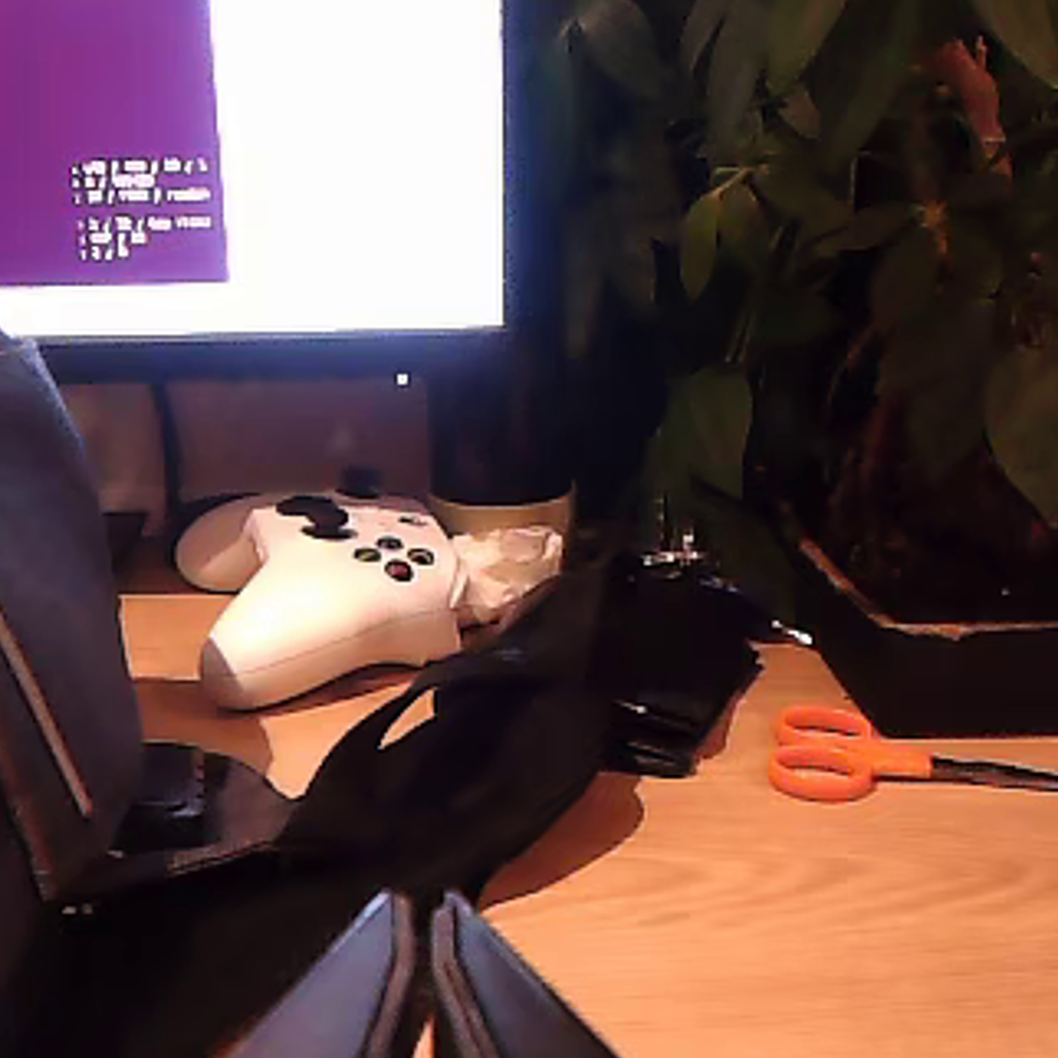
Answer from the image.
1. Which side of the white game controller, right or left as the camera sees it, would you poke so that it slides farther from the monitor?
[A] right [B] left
B
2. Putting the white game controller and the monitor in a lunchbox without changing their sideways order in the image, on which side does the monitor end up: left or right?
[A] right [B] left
B
